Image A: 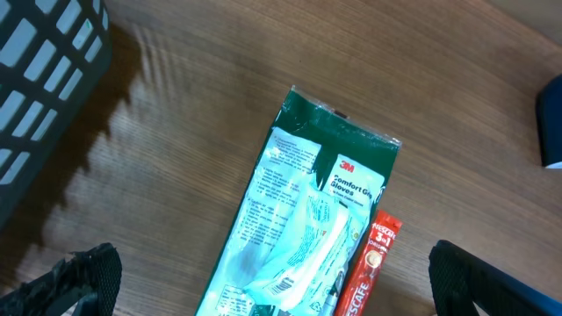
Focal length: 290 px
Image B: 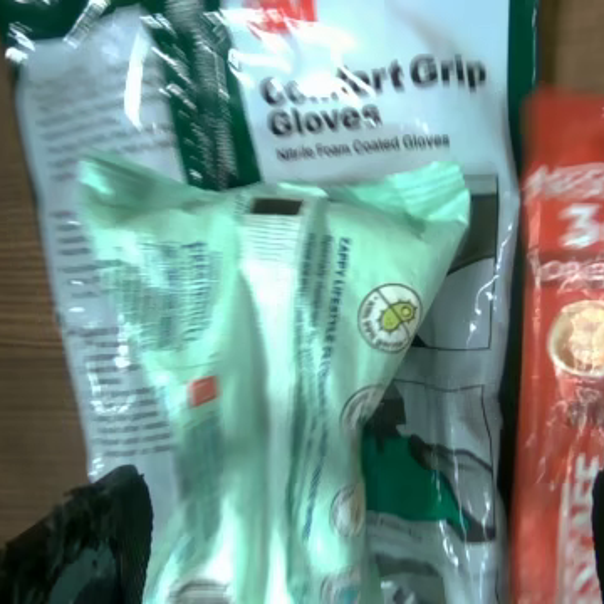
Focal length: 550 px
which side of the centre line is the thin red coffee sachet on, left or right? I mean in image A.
Right
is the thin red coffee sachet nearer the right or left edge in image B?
Right
